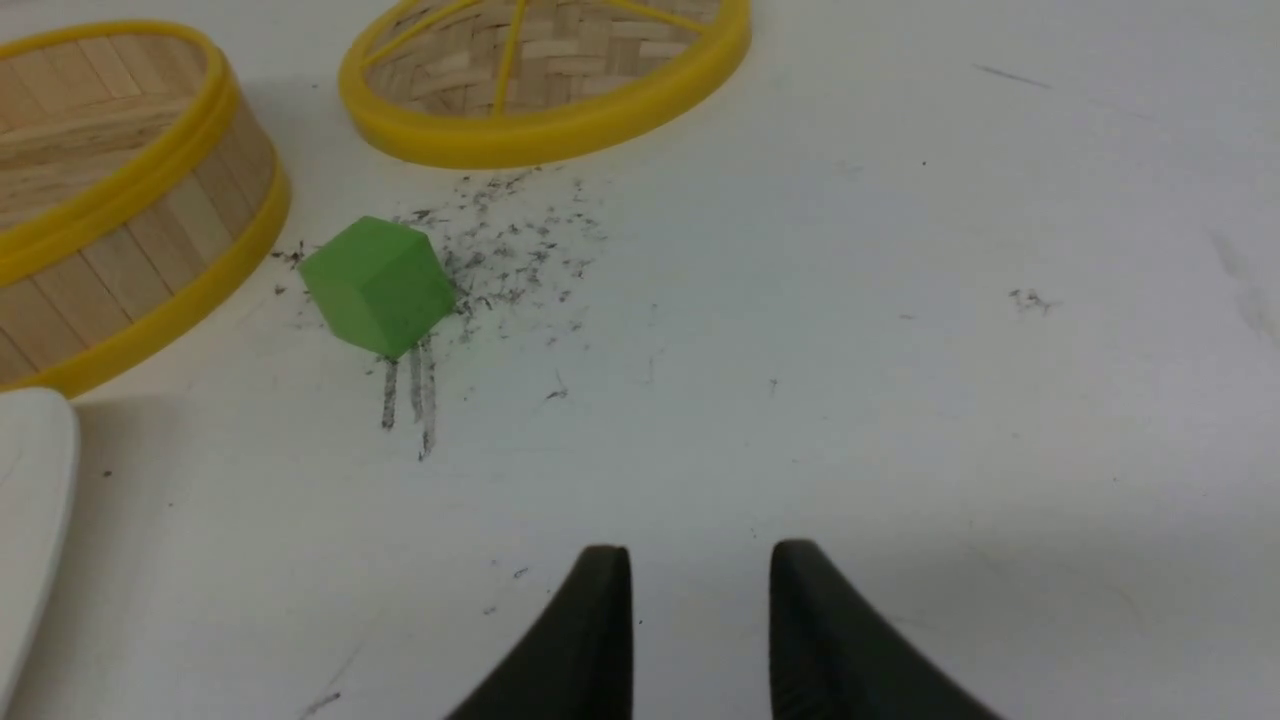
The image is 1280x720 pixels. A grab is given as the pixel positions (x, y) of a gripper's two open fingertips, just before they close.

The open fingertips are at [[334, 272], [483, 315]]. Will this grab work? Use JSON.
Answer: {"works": true}

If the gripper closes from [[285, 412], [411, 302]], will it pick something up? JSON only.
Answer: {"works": false, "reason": "finger_hits_object"}

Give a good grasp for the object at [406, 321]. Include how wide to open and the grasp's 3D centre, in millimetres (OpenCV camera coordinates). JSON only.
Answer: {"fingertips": [[325, 358], [447, 261]], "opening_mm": 61, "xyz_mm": [-101, -26, 339]}

